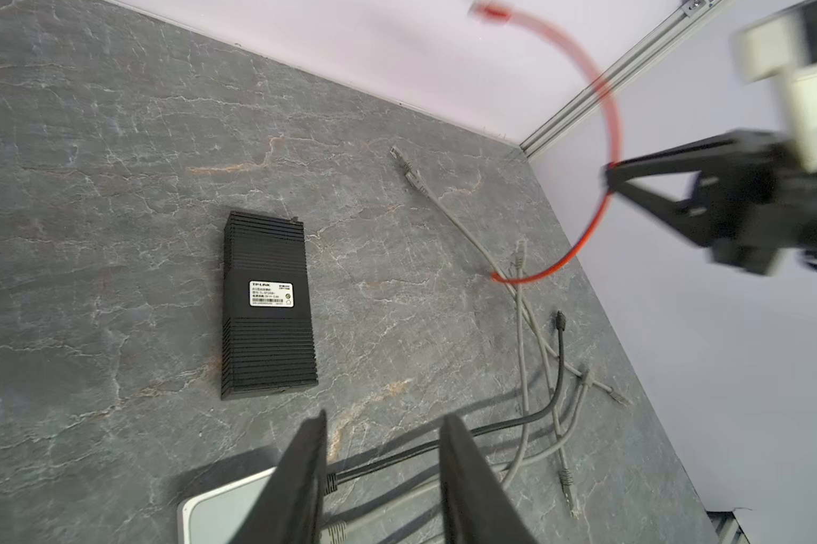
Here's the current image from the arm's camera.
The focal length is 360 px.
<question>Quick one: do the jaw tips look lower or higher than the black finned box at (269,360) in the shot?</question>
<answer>Lower.</answer>
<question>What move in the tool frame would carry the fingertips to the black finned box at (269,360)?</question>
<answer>7.8 cm left, 11.2 cm down and 14.1 cm forward.</answer>
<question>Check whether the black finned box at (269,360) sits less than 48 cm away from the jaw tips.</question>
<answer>Yes.</answer>
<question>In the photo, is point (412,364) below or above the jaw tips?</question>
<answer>Above.</answer>
